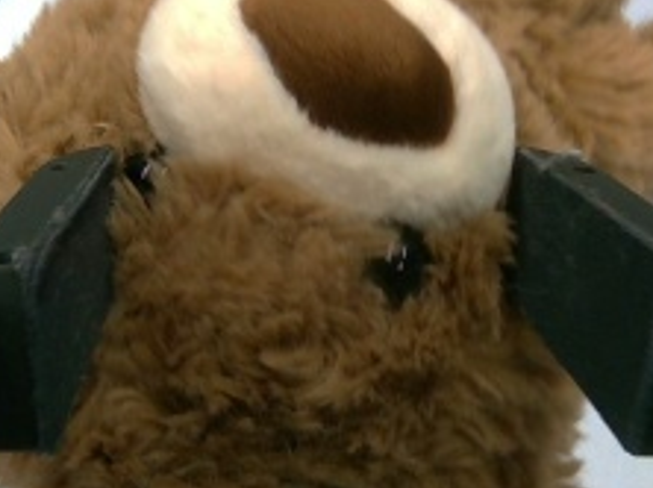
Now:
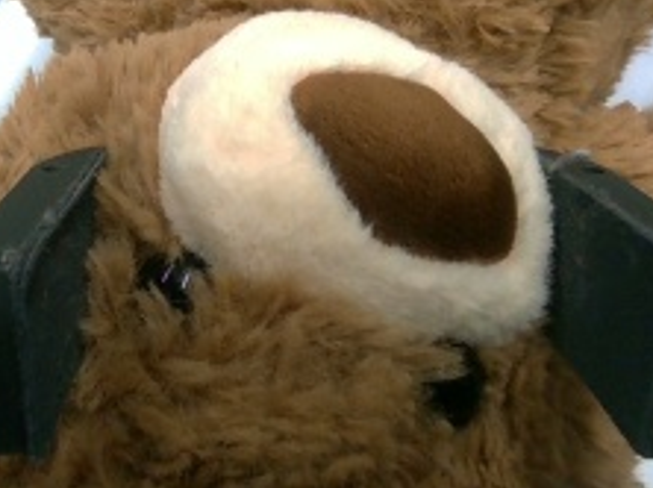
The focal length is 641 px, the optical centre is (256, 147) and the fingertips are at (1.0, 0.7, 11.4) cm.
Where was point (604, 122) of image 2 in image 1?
[596, 36]
